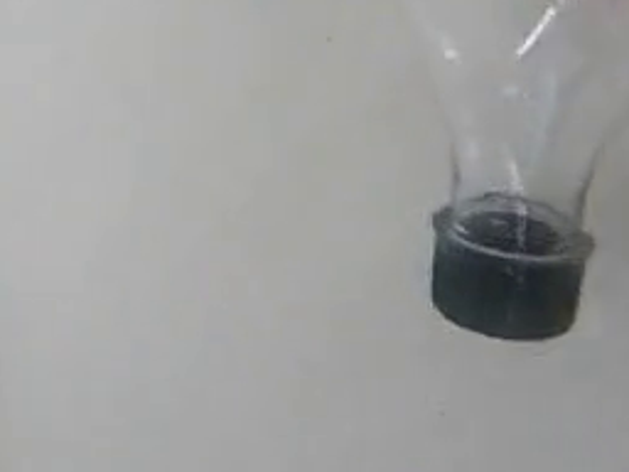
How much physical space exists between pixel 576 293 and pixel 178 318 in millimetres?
165

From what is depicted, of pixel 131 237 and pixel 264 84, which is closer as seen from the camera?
pixel 264 84

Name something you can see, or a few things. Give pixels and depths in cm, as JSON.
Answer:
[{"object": "cap", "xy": [512, 274], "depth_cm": 23.2}]

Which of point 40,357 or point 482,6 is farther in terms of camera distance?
point 40,357

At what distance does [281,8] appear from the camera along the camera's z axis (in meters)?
0.323

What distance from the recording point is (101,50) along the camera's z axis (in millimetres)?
381

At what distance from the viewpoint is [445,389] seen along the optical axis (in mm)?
305

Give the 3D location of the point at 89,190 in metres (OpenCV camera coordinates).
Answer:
(-0.073, -0.015, 0.396)

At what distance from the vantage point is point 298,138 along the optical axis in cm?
32.7

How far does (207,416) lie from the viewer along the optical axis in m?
0.373

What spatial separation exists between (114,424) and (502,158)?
0.214m

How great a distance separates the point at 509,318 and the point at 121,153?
0.597 ft

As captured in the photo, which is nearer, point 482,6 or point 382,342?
point 482,6

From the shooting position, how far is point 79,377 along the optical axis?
0.416 metres

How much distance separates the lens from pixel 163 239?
1.229 ft

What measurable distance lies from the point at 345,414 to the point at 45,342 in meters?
0.138

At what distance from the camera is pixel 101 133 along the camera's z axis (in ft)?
1.272

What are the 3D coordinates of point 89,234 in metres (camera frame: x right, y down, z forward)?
(-0.073, -0.001, 0.400)
